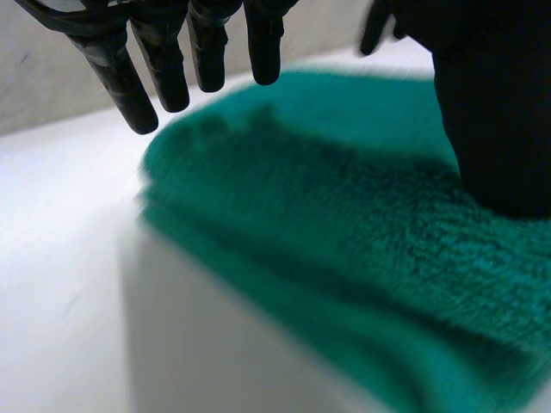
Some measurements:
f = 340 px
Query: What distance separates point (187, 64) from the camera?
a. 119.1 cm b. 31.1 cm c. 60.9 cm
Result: c. 60.9 cm
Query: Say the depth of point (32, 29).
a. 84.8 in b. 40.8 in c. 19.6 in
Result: c. 19.6 in
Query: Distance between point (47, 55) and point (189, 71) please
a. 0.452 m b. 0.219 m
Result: b. 0.219 m
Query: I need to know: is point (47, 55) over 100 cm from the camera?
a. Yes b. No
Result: b. No
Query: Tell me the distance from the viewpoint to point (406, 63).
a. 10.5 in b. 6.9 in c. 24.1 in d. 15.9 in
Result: c. 24.1 in
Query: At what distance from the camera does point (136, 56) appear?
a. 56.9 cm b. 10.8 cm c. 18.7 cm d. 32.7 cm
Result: a. 56.9 cm
